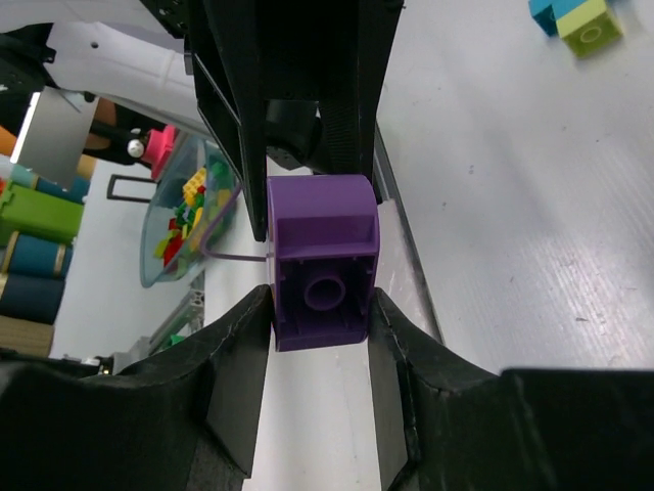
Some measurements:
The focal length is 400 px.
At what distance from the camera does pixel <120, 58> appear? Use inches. 15.1 in.
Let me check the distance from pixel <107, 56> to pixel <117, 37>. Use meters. 0.022 m.
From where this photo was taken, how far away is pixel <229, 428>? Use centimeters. 8.5 cm.
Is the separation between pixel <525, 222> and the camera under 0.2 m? No.
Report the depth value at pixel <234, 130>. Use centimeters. 17.0 cm.
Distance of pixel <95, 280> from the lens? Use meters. 2.016 m.
